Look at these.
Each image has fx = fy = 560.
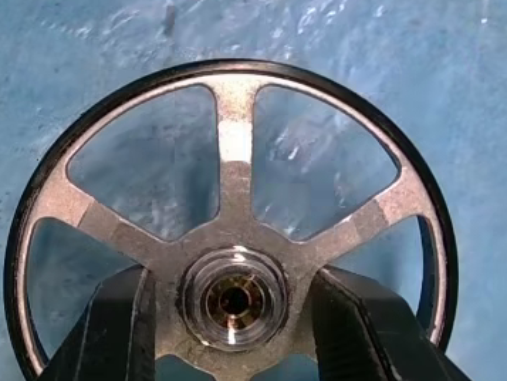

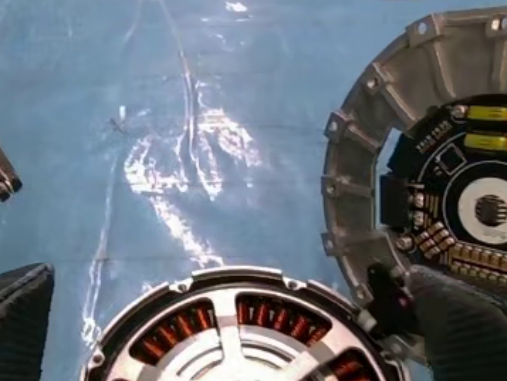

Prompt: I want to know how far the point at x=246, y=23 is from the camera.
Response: 12.7 in.

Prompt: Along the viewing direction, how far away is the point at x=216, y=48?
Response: 12.1 in.

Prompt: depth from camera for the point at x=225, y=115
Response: 10.7 in.

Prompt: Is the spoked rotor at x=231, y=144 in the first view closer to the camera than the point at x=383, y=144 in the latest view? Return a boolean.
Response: True

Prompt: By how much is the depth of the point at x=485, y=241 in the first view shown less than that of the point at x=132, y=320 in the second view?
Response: 0.9 in.

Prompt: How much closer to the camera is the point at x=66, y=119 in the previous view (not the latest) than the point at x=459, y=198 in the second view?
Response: 0.8 in.

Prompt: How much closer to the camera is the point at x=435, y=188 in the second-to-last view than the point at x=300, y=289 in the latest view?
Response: 3.2 in.

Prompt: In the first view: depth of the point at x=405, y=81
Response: 5.8 in.

